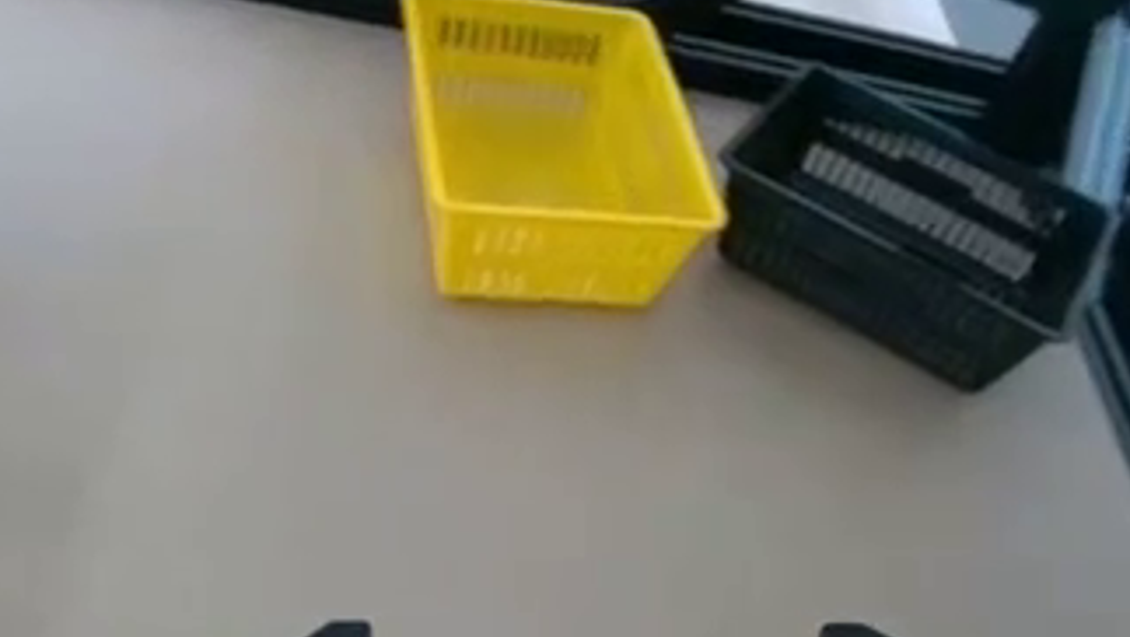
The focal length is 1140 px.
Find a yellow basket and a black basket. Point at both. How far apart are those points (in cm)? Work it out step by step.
Yellow basket: at (561, 152), depth ~ 56.4 cm
Black basket: at (918, 201), depth ~ 56.1 cm
Offset across the image ~ 17.9 cm
Depth offset = 56.4 - 56.1 = 0.3 cm
Total distance = sqrt(offset across the image**2 + depth offset**2) = sqrt(17.9**2 + 0.3**2) = 17.9 cm
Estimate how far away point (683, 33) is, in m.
0.620
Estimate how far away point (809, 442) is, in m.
0.470
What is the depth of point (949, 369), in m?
0.510
